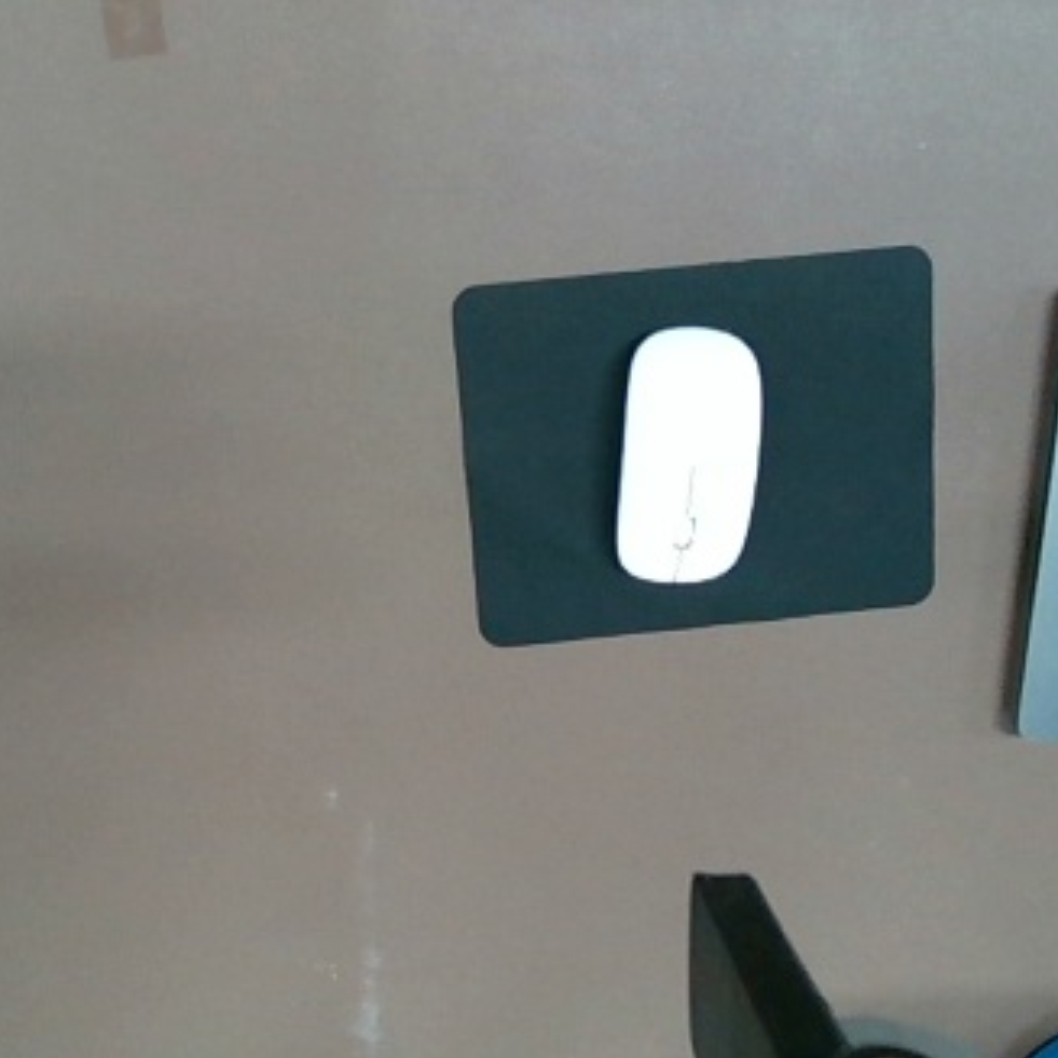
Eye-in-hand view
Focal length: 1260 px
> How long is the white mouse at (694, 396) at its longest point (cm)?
about 11.3 cm
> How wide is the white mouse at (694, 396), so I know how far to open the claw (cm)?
about 6.0 cm
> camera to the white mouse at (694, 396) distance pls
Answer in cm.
about 52.7 cm
